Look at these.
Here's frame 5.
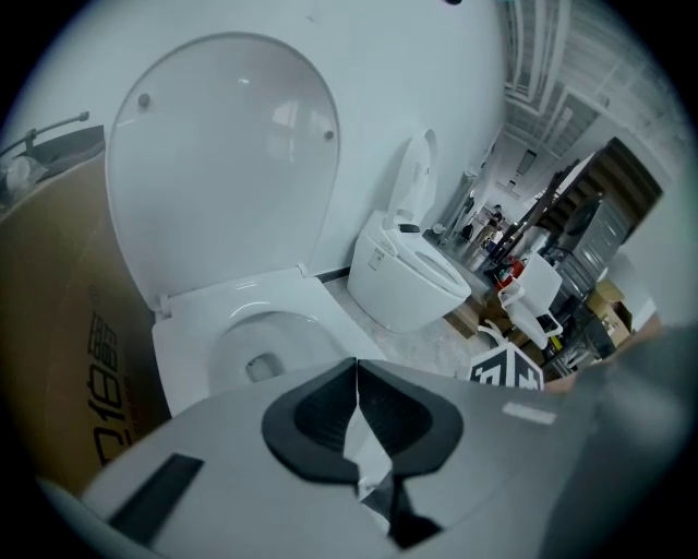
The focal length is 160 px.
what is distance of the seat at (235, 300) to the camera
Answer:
roughly 269 millimeters
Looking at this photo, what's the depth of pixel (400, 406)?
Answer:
roughly 65 millimeters
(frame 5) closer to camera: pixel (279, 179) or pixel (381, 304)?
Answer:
pixel (279, 179)
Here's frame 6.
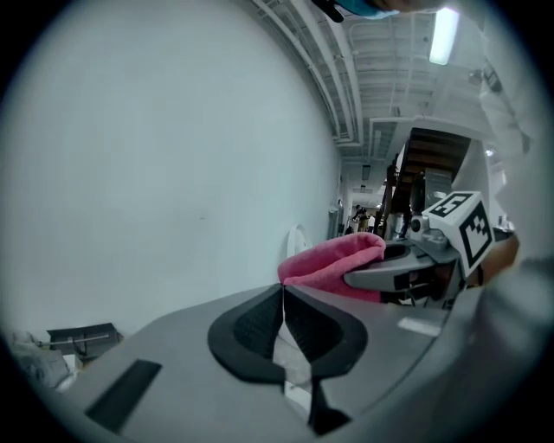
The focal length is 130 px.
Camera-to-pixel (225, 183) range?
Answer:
roughly 548 millimeters
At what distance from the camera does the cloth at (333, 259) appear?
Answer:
roughly 143 millimeters
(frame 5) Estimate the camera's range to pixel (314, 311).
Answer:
roughly 346 millimeters
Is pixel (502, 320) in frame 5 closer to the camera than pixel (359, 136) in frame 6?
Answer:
yes
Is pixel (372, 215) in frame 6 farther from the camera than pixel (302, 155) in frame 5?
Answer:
yes
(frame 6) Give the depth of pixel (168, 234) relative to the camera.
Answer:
roughly 372 millimeters
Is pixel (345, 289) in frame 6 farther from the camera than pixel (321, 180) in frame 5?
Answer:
no
